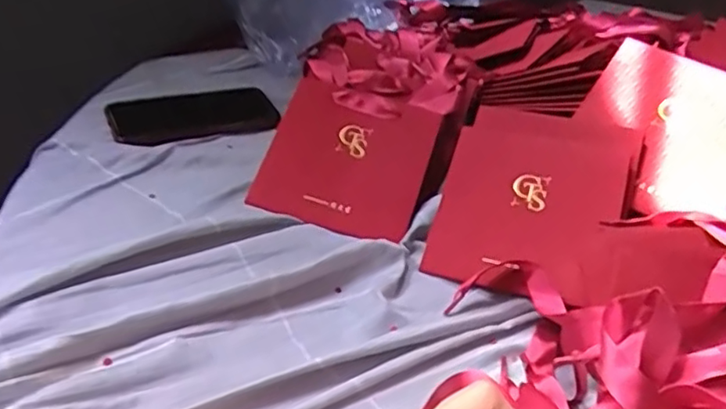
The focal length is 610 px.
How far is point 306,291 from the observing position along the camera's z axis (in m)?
0.450

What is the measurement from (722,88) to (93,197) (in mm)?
522

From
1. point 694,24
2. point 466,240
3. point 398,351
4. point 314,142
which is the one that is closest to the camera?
point 398,351

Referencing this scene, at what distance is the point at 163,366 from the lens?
15.03 inches

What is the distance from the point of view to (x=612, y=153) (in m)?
0.494

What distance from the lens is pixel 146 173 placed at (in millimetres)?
544

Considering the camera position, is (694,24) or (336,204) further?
(694,24)

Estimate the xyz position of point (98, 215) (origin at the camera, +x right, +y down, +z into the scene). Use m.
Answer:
(-0.212, 0.009, 0.489)

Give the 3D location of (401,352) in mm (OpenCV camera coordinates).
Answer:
(26, 98, 405)

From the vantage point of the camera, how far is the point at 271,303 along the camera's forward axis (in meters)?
0.438

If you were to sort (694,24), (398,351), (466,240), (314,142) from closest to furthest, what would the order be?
(398,351)
(466,240)
(314,142)
(694,24)

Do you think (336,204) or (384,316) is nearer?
(384,316)

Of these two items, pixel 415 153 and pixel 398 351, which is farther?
pixel 415 153

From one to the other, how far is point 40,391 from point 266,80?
45.9 cm

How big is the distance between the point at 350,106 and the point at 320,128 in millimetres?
36

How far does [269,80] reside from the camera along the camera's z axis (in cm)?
73.0

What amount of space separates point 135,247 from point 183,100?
23.6 cm

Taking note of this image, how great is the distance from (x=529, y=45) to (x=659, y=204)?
311 mm

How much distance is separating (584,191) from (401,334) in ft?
0.632

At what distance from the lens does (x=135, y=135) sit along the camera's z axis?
580 millimetres

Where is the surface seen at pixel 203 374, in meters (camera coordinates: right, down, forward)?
(-0.100, 0.106, 0.383)

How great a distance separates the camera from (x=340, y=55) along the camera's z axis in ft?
2.015

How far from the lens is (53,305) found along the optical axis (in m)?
0.409
